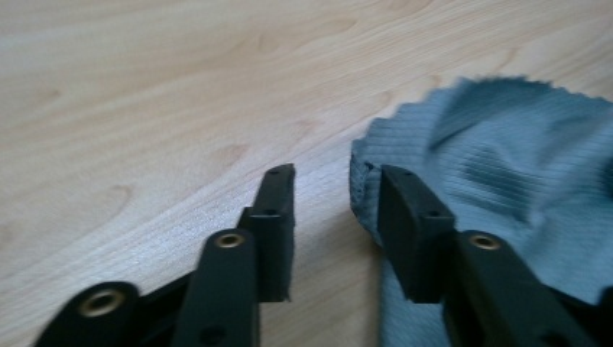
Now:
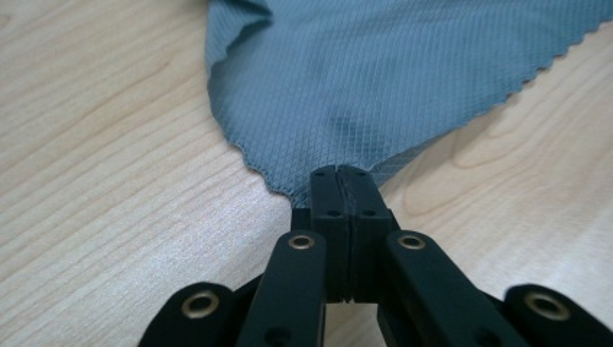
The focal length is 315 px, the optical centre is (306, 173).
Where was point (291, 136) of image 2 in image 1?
out of view
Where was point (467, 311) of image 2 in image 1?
on the gripper
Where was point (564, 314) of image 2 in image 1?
on the gripper
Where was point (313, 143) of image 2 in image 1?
out of view
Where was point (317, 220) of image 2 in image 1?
on the gripper
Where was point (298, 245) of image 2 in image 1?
on the gripper
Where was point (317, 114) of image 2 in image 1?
out of view
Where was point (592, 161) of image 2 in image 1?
out of view
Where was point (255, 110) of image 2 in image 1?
out of view
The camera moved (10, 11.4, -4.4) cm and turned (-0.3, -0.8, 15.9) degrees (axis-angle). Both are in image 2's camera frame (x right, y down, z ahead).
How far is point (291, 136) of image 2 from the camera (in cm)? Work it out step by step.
Same point in image 1: out of view, so can't triangulate
Estimated depth ≈ 11.6 cm
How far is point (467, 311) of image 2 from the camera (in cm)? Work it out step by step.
Same point in image 1: it moves with the camera, so can't triangulate
Estimated depth ≈ 5.1 cm
